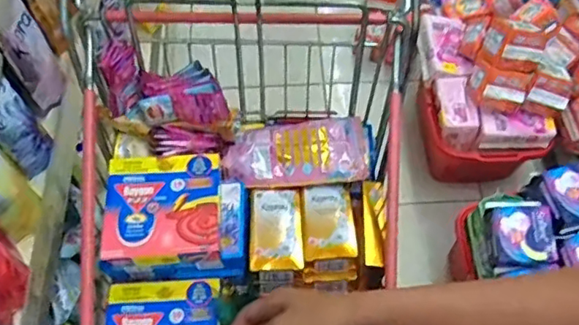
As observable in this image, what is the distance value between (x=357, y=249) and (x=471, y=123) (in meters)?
0.822

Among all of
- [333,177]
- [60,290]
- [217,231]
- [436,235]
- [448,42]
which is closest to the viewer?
[217,231]

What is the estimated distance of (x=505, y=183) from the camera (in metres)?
1.511

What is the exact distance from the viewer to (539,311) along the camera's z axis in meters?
0.414

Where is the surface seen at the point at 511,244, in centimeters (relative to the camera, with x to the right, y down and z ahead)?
(43.1, 15.9, 110.1)

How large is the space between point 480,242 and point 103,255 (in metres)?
0.862

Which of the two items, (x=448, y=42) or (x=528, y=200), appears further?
(x=448, y=42)

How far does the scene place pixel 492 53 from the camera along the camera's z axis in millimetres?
1339

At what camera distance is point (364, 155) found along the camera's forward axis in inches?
30.29

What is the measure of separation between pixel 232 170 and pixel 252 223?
80 mm

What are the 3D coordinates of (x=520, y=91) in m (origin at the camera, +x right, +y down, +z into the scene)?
(0.550, -0.168, 1.350)

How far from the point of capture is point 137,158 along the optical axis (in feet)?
2.402

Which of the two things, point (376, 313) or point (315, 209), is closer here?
point (376, 313)

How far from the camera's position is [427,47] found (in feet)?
4.836

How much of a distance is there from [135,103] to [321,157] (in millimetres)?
255

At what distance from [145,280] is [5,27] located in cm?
35.3

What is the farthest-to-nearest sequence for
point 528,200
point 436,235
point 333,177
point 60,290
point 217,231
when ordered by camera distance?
point 436,235
point 528,200
point 60,290
point 333,177
point 217,231

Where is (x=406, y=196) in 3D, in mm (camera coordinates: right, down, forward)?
(333, 95, 1615)

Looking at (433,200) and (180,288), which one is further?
(433,200)

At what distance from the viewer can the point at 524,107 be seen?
4.493ft

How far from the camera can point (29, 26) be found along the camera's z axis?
767 mm

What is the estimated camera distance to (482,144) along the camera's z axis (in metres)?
1.421

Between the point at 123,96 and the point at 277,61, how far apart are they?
20.7 cm
